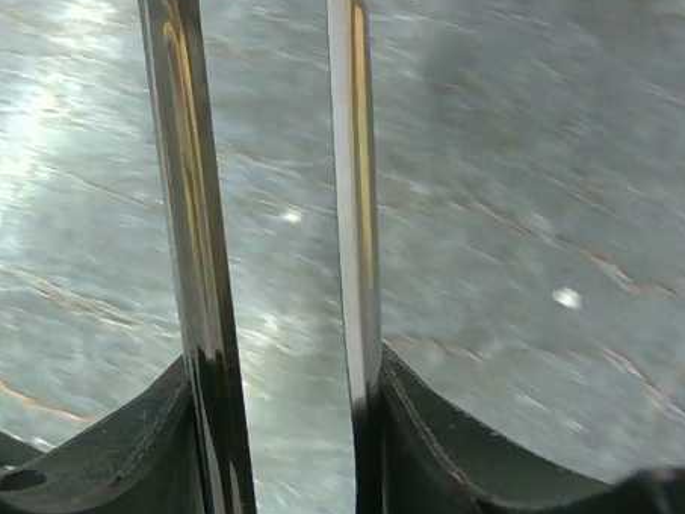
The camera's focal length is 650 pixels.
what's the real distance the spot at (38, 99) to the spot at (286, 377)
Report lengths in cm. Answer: 12.1 centimetres
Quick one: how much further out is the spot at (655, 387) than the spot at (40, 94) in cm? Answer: 5.0 centimetres
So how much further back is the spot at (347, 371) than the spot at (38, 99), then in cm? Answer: 3.7 centimetres
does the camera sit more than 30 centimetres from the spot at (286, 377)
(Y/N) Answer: N
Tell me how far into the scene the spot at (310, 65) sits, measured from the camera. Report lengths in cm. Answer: 19.6 centimetres
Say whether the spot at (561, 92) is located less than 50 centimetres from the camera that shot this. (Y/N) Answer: Y
